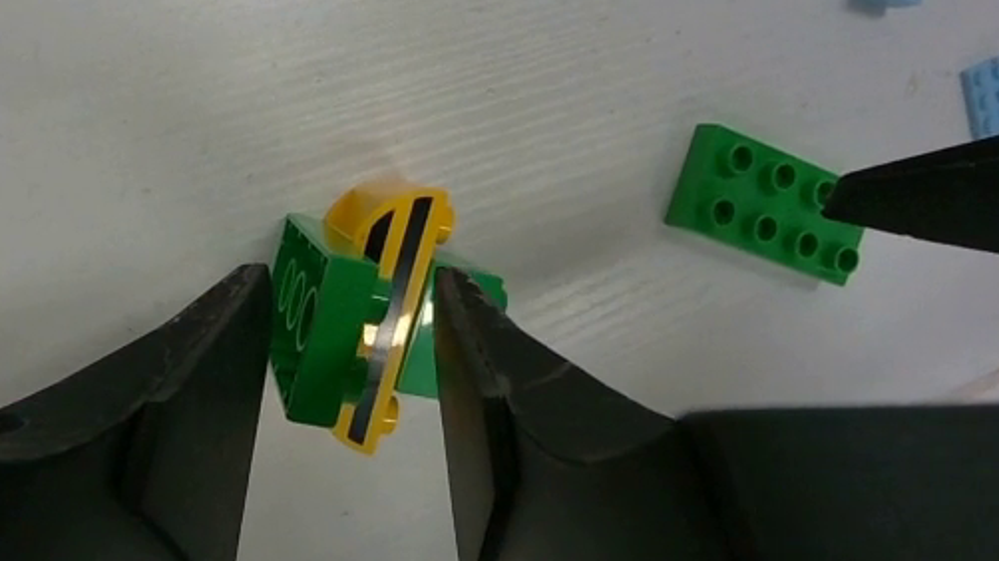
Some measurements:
**Question:** Let's figure out how wide the green brick at (743, 195) is. I need it in cm. No need to be exact. Digits only.
**Answer:** 3

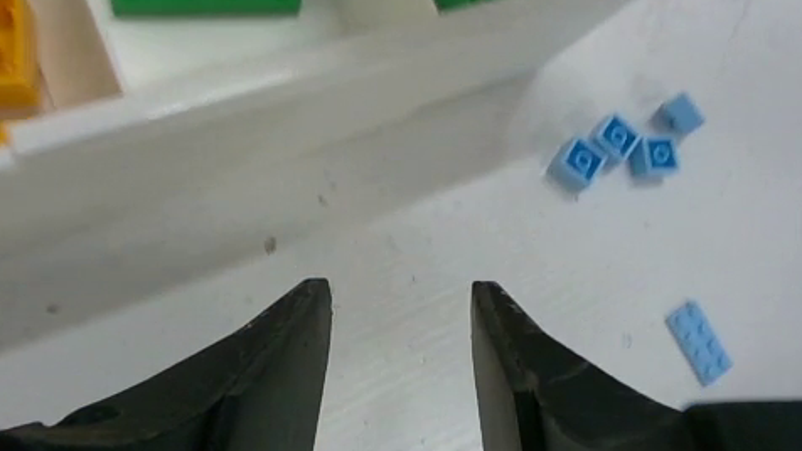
**Question:** Let's figure out how wide the small blue brick at (578, 162) is. I need it in cm. No need to be exact. Digits only.
**Answer:** 2

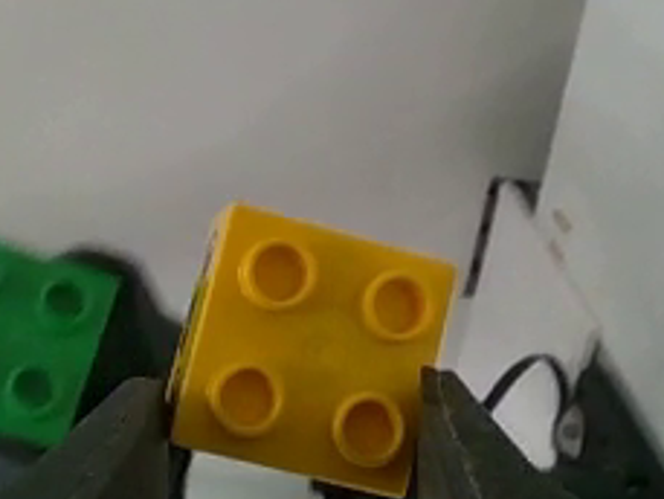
**Question:** Let's figure out how wide the yellow block at (314, 320) is. I need it in cm. No need to be exact. Digits only.
**Answer:** 3

